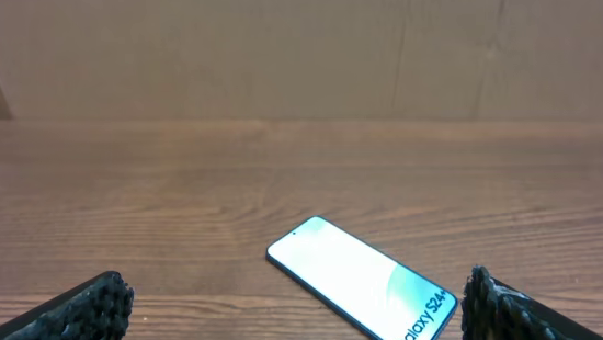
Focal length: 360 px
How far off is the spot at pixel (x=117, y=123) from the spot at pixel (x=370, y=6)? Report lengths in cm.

roughly 46.2 cm

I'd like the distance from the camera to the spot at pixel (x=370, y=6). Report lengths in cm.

roughly 53.6 cm

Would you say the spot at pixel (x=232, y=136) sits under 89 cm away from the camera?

yes

